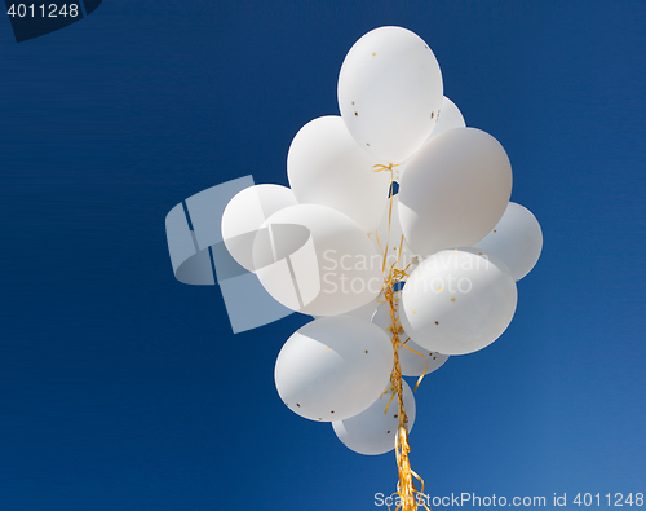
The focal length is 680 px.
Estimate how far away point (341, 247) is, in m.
1.512
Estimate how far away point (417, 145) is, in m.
1.606
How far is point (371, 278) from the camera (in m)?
1.575
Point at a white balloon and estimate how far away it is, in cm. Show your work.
Location: (390, 92)
Opposite edges: (390, 27), (390, 162)
Span in pixels = 162 - 27 = 135 px
True span ≈ 30.5 cm
Distance = focal length × true span / span in pixels = 680 × 30.5 / 135 = 153.6 cm
